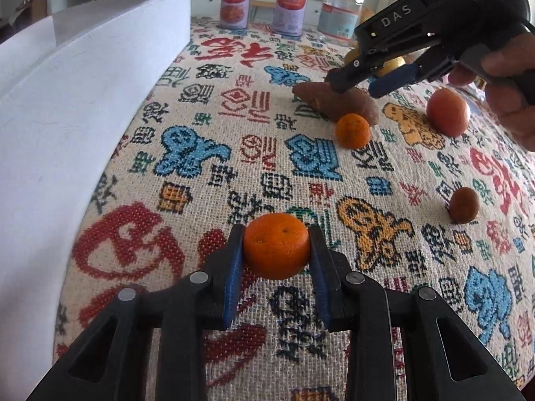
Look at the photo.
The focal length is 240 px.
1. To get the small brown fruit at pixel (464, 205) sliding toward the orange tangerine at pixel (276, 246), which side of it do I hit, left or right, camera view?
right
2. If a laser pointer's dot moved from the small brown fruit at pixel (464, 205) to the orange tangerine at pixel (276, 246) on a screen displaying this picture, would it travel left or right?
left
